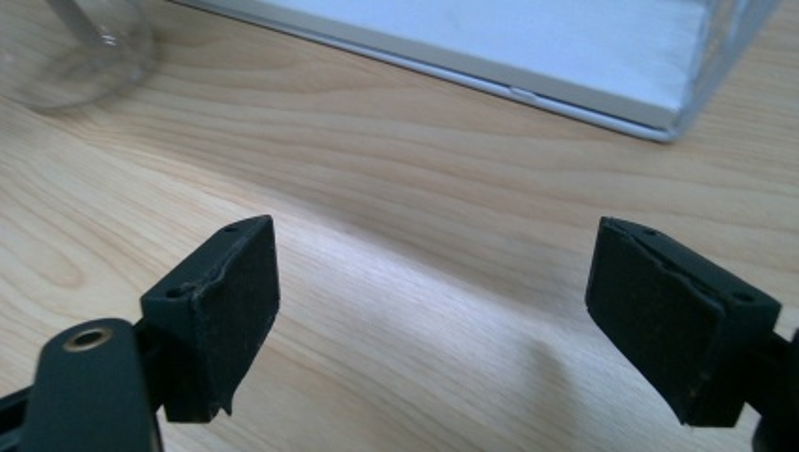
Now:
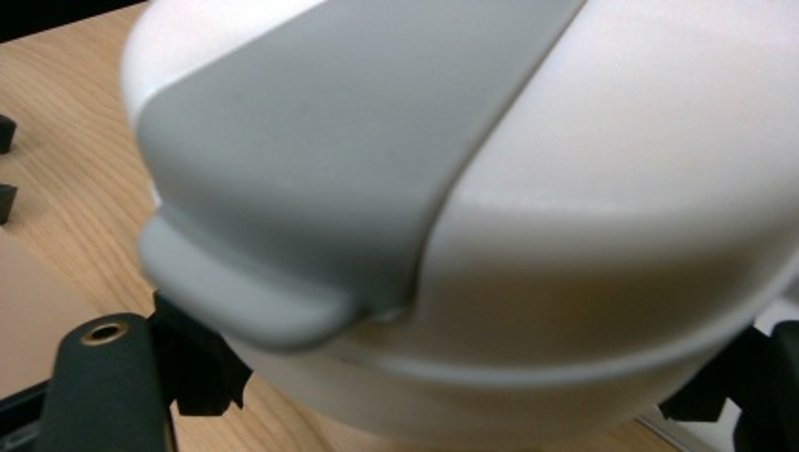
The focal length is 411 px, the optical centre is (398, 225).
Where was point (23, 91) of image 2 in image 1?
out of view
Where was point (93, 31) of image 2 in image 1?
out of view
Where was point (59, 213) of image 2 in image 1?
out of view
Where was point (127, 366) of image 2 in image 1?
on the gripper
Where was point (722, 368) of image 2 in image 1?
out of view
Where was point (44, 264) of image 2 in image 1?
out of view
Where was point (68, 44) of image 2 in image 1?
out of view
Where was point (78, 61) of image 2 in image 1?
out of view
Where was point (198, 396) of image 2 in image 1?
on the gripper
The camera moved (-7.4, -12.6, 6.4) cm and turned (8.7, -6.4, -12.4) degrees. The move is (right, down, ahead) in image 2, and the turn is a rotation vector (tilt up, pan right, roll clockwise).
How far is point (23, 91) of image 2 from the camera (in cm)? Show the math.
In image 1: out of view, so can't triangulate
Depth by eye ≈ 31.1 cm
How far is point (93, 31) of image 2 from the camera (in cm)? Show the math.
In image 1: out of view, so can't triangulate
Depth by eye ≈ 38.3 cm
